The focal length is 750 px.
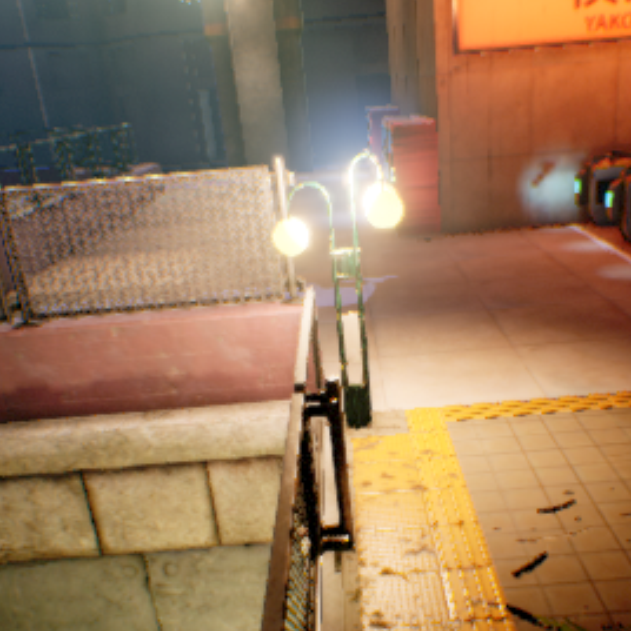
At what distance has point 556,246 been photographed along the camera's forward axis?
12933mm

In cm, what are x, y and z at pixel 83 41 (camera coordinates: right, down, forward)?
(-1112, -1294, 3957)

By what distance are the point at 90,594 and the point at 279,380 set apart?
3.10 m

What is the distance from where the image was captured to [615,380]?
23.1 ft

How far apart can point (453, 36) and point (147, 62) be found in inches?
1065

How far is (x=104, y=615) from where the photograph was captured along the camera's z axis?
25.5 feet

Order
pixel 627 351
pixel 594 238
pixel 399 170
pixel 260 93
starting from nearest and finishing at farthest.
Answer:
1. pixel 627 351
2. pixel 594 238
3. pixel 399 170
4. pixel 260 93

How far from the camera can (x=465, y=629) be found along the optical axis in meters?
3.87

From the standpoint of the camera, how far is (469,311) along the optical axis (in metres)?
9.68

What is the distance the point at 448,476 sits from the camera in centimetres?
553

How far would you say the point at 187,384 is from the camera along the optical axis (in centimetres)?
721

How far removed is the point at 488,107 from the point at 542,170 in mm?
1555

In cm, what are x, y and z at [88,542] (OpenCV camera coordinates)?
(-227, 233, 747)

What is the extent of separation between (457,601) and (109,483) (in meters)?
4.24

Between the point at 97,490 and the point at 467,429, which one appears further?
the point at 97,490

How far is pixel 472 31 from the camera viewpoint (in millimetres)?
13661

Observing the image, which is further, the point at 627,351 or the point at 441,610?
the point at 627,351

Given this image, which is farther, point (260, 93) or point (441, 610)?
point (260, 93)

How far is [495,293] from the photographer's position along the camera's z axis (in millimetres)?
10422

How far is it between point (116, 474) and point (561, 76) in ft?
35.7

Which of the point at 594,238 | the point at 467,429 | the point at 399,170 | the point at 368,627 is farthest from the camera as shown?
the point at 399,170

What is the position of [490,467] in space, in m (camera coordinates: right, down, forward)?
(1.36, 1.19, 5.64)

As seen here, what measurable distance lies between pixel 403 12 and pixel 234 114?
9.74m
